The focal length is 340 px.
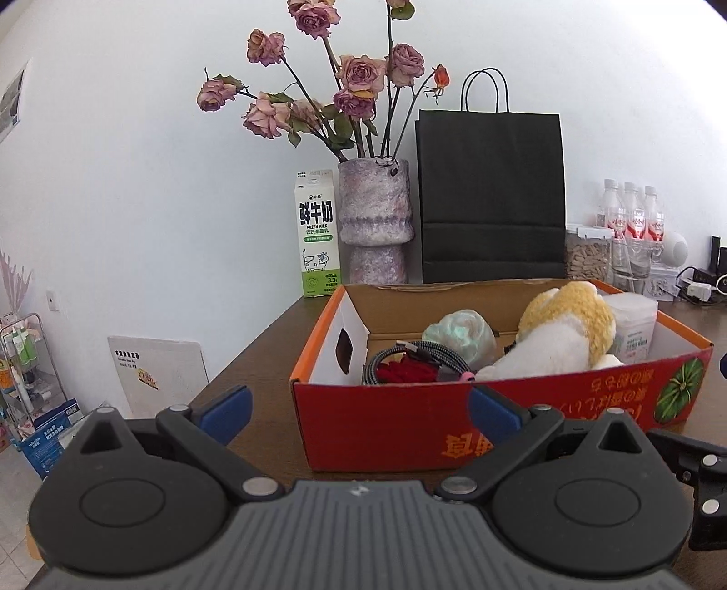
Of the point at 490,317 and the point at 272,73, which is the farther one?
the point at 272,73

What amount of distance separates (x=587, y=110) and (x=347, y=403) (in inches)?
29.46

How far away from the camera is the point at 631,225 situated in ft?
1.704

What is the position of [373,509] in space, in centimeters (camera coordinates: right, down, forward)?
(0.2, 3.7, 5.3)

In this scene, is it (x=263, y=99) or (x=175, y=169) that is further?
(x=175, y=169)

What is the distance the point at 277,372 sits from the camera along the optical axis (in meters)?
0.348

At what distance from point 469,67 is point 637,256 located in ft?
1.599

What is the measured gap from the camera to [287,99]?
0.477 metres

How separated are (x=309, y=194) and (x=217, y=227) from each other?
287mm

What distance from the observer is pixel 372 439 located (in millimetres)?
188

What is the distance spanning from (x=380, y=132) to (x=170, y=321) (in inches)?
28.34

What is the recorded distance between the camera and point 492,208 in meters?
0.518

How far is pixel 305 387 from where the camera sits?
18.1 cm

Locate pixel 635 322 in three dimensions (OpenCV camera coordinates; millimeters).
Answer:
(242, 17, 226)

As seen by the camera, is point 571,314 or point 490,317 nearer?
point 571,314

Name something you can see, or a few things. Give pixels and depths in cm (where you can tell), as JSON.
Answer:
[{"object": "milk carton", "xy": [316, 233], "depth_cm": 59.3}, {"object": "black paper bag", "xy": [490, 190], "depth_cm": 51.2}, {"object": "coiled gray cable", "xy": [418, 358]}, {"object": "red cardboard box", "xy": [424, 424], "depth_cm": 18.1}, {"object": "brown desk", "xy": [268, 345], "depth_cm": 42.2}]

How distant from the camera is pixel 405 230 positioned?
1.839 ft

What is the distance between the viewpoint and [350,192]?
545 millimetres
